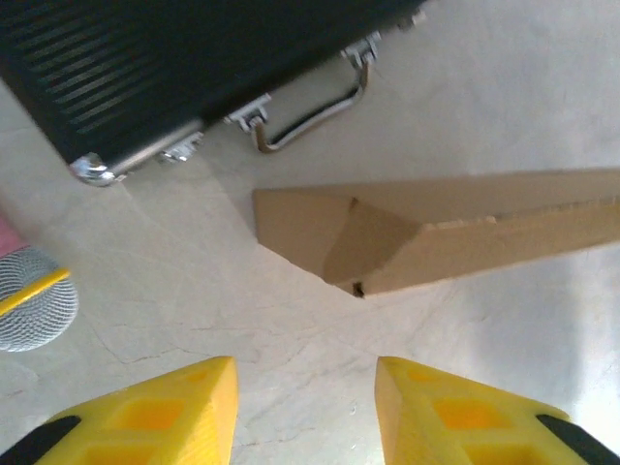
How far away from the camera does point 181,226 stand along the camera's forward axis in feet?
0.848

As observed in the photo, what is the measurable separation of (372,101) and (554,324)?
0.329m

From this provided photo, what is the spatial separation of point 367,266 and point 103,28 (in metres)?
0.160

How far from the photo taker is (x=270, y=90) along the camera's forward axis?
0.220 m

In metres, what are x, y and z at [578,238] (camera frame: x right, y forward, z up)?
(0.148, 0.203, -0.003)

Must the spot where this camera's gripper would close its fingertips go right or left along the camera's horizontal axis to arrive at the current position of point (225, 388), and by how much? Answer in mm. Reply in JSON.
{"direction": "left", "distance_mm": 18}

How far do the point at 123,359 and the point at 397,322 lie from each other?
22.1cm

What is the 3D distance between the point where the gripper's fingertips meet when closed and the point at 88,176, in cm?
14.9

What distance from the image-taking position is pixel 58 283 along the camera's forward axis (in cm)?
20.9

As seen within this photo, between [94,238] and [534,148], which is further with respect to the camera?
[534,148]

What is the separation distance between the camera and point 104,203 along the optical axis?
239 millimetres

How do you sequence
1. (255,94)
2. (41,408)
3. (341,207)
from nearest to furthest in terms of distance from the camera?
(341,207), (255,94), (41,408)

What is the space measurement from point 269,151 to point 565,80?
33.2 cm

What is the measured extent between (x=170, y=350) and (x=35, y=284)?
0.332 feet

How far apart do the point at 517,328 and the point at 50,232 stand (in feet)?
1.405

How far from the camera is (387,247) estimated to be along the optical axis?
5.17 inches

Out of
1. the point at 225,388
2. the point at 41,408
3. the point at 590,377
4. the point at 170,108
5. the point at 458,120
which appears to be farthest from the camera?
the point at 590,377

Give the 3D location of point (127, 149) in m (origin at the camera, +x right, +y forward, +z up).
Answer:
(-0.085, 0.182, 0.041)

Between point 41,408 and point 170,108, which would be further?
point 41,408

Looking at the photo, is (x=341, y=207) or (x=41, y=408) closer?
(x=341, y=207)

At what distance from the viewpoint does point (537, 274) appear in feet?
1.319

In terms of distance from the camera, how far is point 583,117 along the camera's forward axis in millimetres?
404

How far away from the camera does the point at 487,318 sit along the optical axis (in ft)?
1.247

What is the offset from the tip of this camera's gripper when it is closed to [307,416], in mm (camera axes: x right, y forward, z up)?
(2, 220, -115)

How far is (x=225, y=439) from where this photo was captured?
3.18 inches

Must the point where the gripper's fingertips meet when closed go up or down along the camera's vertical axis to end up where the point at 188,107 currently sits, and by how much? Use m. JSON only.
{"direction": "up", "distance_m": 0.099}

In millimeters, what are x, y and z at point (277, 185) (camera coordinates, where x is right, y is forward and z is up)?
(-20, 282, 36)
